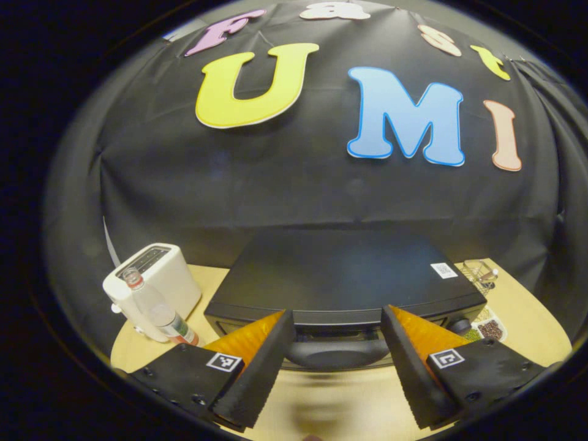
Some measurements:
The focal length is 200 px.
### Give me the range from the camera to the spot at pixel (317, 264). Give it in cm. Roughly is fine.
26 centimetres

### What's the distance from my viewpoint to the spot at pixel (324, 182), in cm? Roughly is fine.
46 centimetres

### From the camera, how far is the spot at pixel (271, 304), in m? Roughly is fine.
0.19 metres

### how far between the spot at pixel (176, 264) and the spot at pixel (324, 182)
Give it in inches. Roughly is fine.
16 inches

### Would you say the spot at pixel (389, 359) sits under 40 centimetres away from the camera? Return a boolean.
True

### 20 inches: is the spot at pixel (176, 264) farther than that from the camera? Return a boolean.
False

